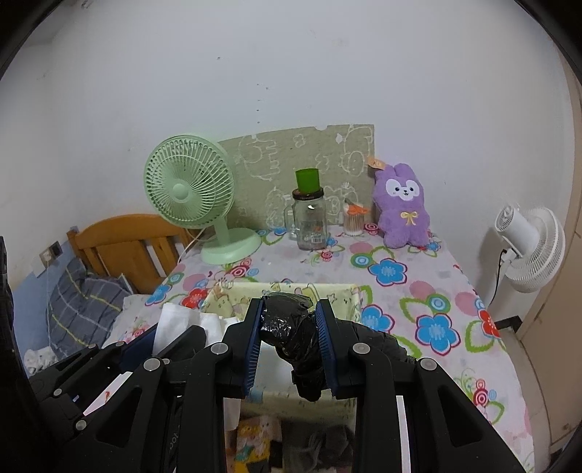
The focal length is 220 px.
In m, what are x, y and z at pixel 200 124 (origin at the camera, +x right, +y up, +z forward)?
(-0.254, 0.359, 0.536)

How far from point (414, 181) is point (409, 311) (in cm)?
33.9

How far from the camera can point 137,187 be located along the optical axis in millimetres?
655

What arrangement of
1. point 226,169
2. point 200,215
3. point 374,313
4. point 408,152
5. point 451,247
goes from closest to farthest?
point 374,313 < point 226,169 < point 200,215 < point 408,152 < point 451,247

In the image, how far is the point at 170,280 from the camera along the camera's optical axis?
50.7cm

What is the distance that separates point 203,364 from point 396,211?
0.511 meters

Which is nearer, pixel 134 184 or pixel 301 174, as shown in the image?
pixel 301 174

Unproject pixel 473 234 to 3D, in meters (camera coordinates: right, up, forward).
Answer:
(0.641, 0.050, 0.586)

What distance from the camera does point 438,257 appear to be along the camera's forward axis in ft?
1.421

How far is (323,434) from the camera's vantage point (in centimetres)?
16.0

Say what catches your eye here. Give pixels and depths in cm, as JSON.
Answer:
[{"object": "box", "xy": [349, 295], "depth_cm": 27.0}, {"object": "crumpled black plastic bag", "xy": [291, 333], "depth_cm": 10.5}]

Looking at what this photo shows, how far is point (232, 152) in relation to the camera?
1.890ft

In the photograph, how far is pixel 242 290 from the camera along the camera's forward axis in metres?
0.299

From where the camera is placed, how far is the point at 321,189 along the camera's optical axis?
48.5cm

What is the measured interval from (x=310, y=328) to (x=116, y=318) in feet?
2.999

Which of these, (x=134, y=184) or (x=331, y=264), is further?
(x=134, y=184)

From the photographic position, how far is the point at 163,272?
836mm

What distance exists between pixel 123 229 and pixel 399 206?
3.154 ft
